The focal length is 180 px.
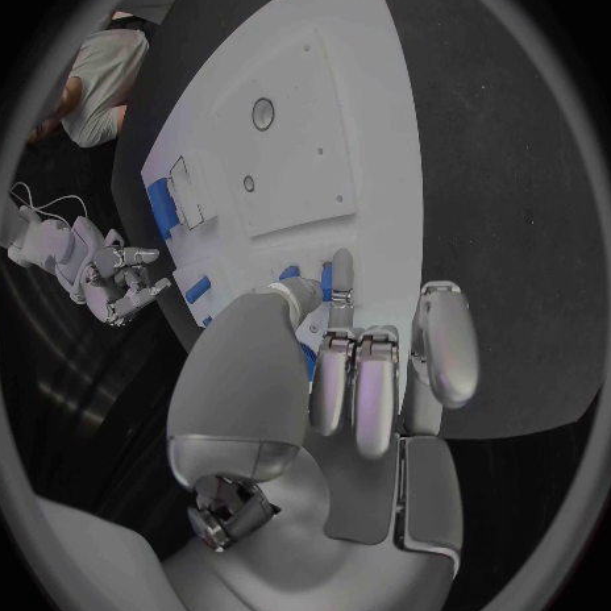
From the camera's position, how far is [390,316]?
0.153 meters

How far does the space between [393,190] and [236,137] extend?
13.0 centimetres

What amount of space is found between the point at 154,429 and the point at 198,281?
1141 millimetres

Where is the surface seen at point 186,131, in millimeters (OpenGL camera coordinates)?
(-134, 159, -139)

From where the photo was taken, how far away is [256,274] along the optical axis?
19.1cm

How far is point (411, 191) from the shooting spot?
9.8cm

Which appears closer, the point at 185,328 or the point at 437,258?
the point at 437,258

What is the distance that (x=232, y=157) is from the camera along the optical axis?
13.2 cm

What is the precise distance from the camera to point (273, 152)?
11.8 centimetres

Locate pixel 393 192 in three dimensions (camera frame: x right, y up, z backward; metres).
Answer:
(0.060, 0.062, -0.104)

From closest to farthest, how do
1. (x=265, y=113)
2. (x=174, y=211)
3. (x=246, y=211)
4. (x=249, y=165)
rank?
1. (x=265, y=113)
2. (x=249, y=165)
3. (x=246, y=211)
4. (x=174, y=211)

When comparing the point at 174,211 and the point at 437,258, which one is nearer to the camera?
the point at 437,258

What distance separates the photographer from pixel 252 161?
5.02 inches

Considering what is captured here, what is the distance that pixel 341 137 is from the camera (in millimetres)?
97

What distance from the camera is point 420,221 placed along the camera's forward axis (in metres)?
0.104

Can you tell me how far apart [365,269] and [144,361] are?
114.0 centimetres

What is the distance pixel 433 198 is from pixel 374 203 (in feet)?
0.141
